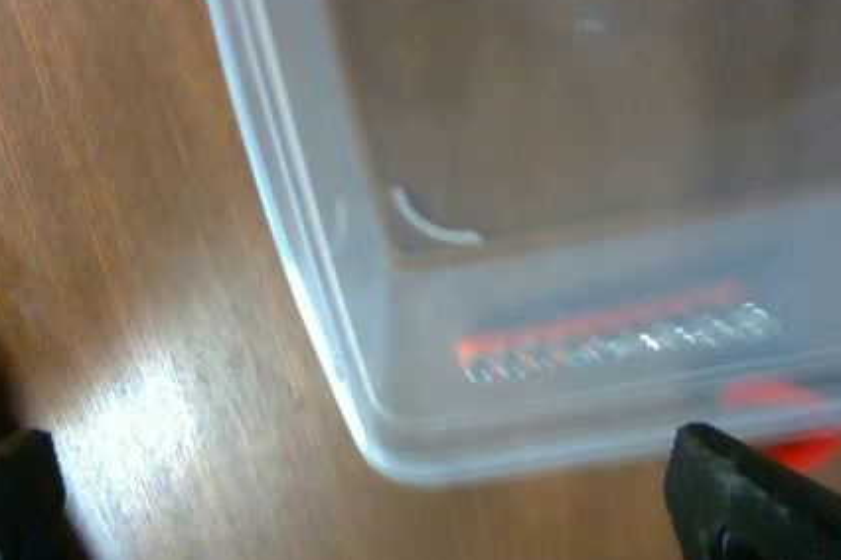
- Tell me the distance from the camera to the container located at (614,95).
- 22.8 centimetres
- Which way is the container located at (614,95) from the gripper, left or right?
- right
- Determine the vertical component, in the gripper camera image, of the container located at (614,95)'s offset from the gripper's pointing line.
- up 1.6 centimetres
